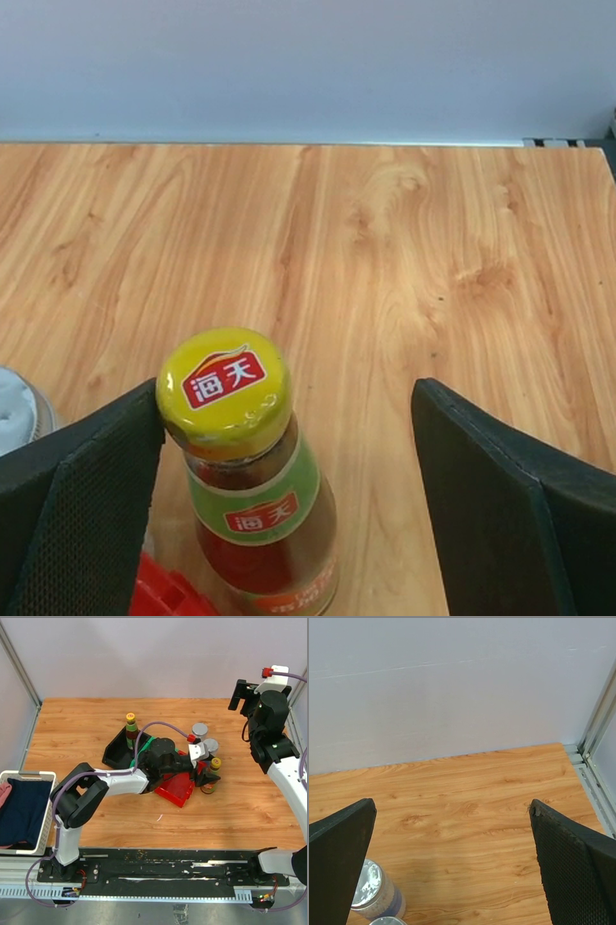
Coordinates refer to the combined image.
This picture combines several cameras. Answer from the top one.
Distance between end-effector fingertips and the brown bottle near <266, 520> (meters)? Round it. 0.05m
